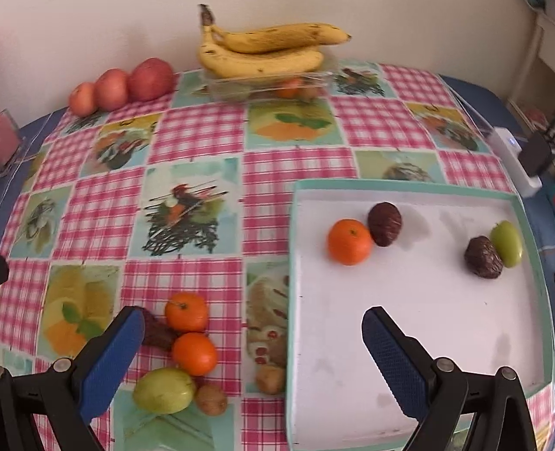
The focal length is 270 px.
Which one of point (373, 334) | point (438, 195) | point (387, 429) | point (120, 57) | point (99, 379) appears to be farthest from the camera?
point (120, 57)

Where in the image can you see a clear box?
(270,86)

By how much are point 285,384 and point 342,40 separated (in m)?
0.40

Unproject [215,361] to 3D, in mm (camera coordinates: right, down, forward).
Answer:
(-44, 99, 171)

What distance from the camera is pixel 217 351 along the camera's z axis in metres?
0.19

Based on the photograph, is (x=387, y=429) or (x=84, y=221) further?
(x=84, y=221)

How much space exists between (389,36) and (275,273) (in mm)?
455

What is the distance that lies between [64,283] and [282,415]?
0.26 m

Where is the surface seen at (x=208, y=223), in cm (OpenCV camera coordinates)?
(-6.6, -0.2, 25.0)

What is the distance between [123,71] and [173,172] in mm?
256

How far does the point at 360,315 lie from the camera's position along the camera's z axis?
201 millimetres

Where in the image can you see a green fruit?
(506,242)

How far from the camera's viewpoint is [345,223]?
0.692 ft

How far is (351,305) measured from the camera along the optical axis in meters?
0.20

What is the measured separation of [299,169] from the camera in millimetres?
273

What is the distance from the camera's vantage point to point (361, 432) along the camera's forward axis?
154 mm

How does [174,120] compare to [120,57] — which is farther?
[120,57]

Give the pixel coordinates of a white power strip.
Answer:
[516,161]

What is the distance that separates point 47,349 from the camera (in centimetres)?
17.9

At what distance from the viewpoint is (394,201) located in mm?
252
